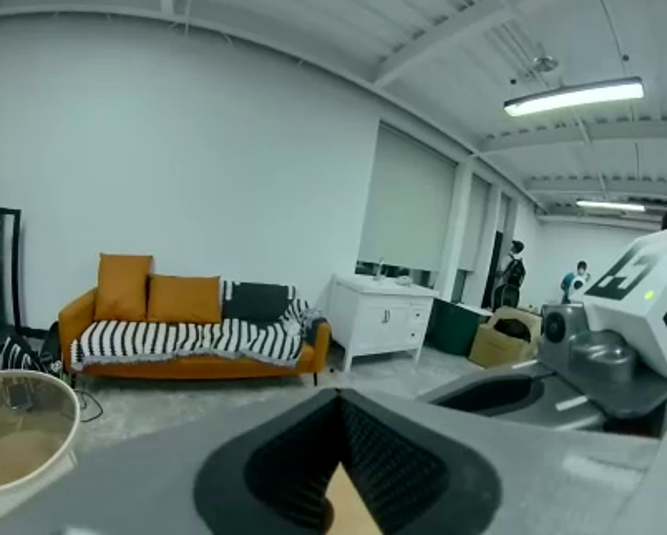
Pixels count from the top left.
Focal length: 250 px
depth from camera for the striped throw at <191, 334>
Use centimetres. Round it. 148 cm
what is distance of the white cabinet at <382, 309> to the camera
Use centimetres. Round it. 223 cm
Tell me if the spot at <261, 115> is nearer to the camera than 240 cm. yes
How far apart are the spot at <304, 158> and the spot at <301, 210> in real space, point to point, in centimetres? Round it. 47 cm
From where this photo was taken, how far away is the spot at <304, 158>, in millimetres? 2137 mm
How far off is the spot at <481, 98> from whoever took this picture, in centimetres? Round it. 214 cm
